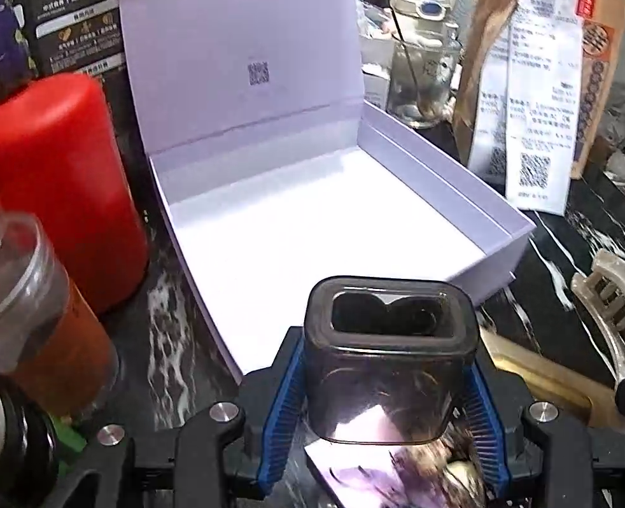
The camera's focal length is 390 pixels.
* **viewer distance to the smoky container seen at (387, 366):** 8.8 centimetres
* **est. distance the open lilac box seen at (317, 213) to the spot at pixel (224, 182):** 9.5 centimetres
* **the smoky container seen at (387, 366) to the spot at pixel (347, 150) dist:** 34.3 centimetres
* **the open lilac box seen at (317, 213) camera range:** 33.3 centimetres
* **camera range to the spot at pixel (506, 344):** 19.5 centimetres
